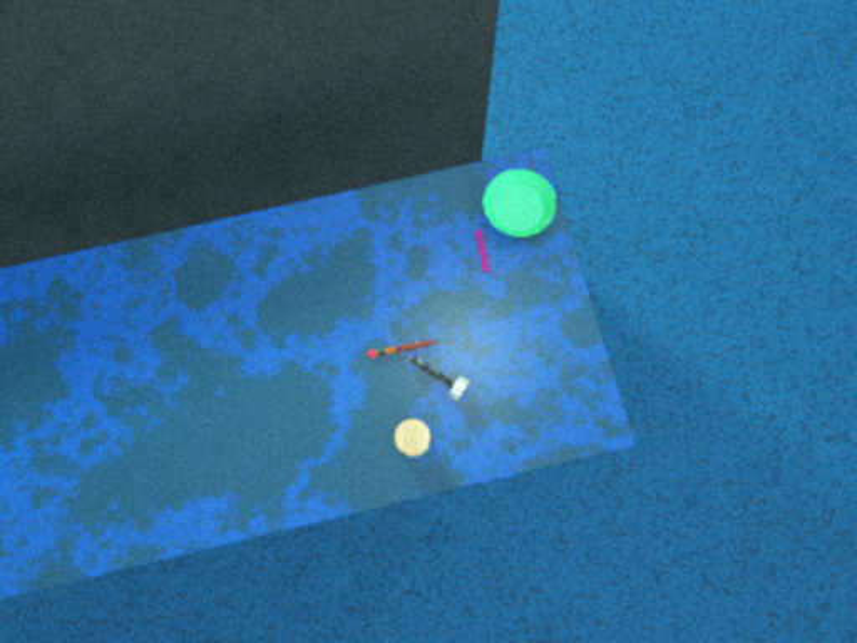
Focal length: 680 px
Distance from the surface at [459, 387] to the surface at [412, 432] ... 103 mm
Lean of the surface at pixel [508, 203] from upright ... 90 degrees
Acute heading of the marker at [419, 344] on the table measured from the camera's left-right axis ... 11 degrees
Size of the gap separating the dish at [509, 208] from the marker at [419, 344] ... 213 mm
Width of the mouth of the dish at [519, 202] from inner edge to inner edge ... 119 mm
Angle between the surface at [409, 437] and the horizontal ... 0 degrees
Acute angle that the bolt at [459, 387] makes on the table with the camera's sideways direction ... 33 degrees
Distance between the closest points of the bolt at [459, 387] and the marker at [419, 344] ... 14 mm
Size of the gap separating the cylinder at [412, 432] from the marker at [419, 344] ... 117 mm
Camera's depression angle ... 76 degrees
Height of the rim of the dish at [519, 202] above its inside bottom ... 23 mm
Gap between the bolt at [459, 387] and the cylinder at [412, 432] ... 60 mm
